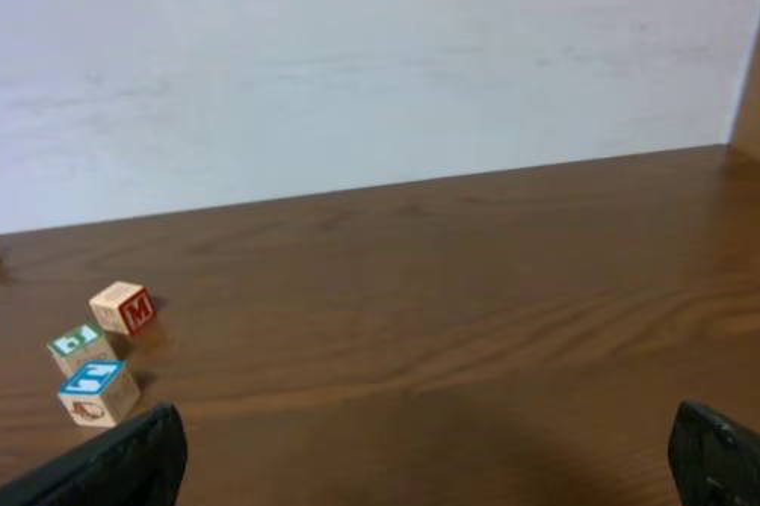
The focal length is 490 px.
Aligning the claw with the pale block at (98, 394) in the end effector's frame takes 20 cm to the left and 13 cm down.
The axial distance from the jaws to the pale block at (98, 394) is 17 cm.
